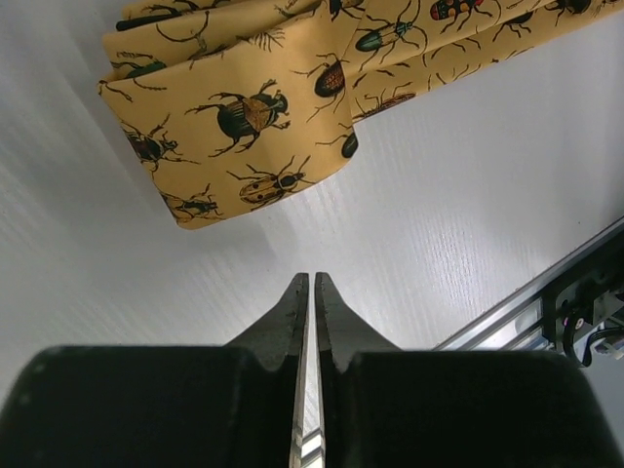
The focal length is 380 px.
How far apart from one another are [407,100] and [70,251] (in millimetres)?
149

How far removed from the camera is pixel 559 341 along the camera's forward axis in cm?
28.9

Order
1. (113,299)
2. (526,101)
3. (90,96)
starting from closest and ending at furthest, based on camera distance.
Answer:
(90,96), (113,299), (526,101)

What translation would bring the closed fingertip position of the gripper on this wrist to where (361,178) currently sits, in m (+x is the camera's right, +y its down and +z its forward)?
(0.027, -0.047, 0.022)

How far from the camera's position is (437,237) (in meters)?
0.207

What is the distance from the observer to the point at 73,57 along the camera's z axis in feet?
0.365

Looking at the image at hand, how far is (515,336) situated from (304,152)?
0.254m

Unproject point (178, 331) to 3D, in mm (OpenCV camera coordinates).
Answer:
(-55, 39, 161)

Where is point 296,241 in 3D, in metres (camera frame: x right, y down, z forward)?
(-0.005, 0.000, 0.169)

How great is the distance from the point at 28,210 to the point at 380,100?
0.425ft

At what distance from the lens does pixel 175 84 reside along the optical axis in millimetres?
87

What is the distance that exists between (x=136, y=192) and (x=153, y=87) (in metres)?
0.055

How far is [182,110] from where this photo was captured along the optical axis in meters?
0.091

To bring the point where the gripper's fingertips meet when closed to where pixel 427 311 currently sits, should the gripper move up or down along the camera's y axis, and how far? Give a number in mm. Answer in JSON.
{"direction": "down", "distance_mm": 25}

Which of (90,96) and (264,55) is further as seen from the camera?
(90,96)

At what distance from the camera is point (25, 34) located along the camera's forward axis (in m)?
0.105

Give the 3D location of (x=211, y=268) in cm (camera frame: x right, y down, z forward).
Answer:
(-4.0, 1.1, 15.6)

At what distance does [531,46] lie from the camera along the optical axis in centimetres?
16.1

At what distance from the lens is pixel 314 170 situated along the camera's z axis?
107 mm

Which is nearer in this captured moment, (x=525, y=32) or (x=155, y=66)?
(x=155, y=66)

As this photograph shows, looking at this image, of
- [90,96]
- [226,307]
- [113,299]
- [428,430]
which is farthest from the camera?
[226,307]

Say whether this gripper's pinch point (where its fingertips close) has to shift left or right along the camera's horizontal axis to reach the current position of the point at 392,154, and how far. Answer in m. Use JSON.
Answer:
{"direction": "right", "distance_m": 0.042}

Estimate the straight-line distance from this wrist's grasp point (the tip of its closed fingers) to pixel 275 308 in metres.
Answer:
0.046

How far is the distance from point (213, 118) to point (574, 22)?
18.0 cm

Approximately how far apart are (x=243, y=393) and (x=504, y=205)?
0.228m

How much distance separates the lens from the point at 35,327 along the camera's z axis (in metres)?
0.134

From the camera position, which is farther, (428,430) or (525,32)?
(525,32)
